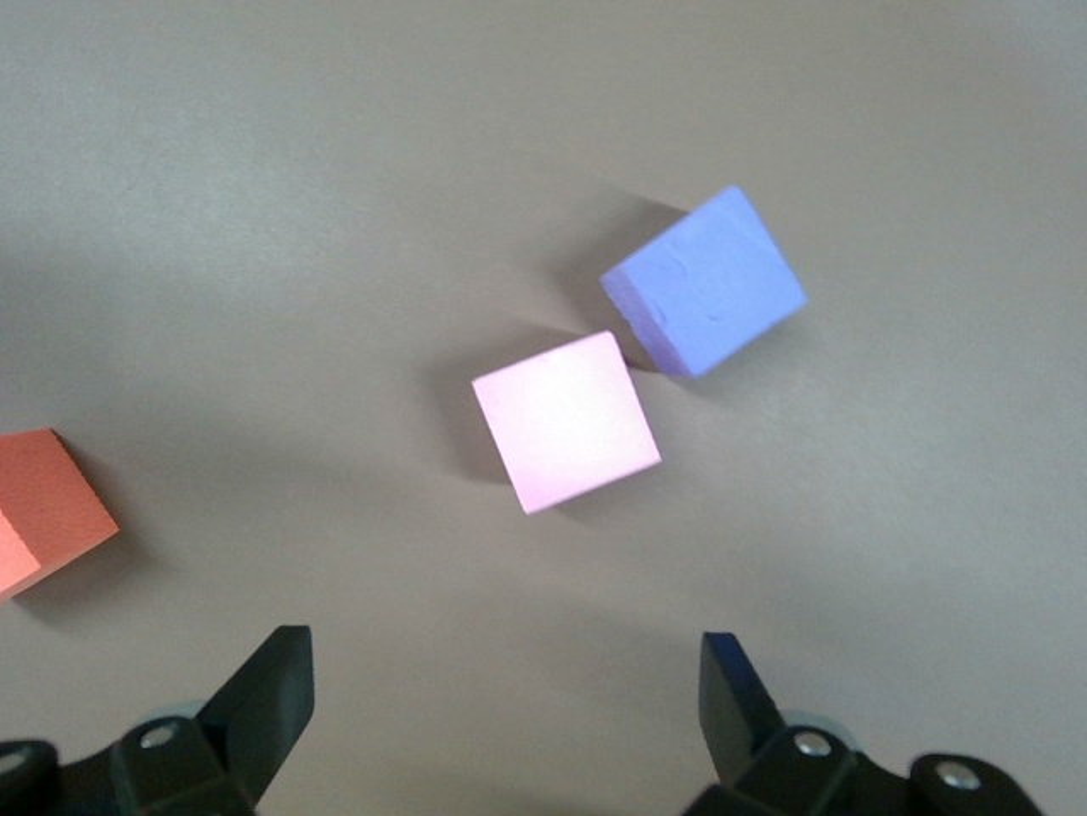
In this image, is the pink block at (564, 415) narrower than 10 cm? Yes
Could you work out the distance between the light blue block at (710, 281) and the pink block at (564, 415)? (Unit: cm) ~8.3 cm
